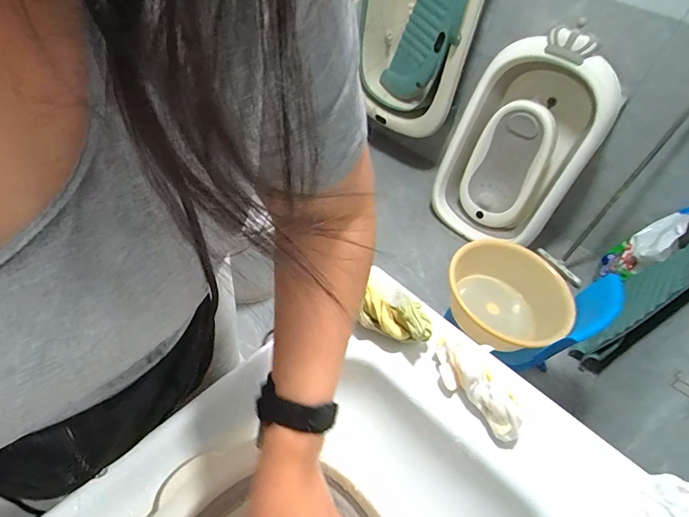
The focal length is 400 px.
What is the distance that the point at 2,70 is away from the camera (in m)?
0.149

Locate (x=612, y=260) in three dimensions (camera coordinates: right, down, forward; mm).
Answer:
(1021, 9, 1513)

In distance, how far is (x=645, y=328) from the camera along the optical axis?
1.111 metres

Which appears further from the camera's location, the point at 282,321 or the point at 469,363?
the point at 469,363

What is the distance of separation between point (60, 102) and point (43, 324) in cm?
10.8

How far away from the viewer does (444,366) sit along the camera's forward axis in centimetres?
48.2

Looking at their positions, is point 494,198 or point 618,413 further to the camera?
point 494,198

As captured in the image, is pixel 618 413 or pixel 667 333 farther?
pixel 618 413

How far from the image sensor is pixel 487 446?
1.437 ft

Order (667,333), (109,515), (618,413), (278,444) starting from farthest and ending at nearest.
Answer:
(618,413) → (667,333) → (109,515) → (278,444)

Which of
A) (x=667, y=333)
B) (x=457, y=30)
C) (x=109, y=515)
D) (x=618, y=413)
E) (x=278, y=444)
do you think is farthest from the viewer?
(x=457, y=30)

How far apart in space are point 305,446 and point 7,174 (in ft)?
0.852

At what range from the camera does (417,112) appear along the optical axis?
5.335ft

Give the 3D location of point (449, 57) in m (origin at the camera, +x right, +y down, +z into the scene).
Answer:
(0.369, -0.703, 1.391)

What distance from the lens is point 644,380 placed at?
3.414 feet

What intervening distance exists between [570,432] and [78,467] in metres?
0.491

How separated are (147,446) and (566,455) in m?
0.443

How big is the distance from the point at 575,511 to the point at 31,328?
483 millimetres

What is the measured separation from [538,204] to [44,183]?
1.587 m

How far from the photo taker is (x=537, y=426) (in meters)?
0.449

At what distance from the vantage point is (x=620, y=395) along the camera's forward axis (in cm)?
115.1

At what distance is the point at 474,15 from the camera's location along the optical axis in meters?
1.292

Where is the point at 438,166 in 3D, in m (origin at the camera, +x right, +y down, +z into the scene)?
(0.380, -0.372, 1.603)
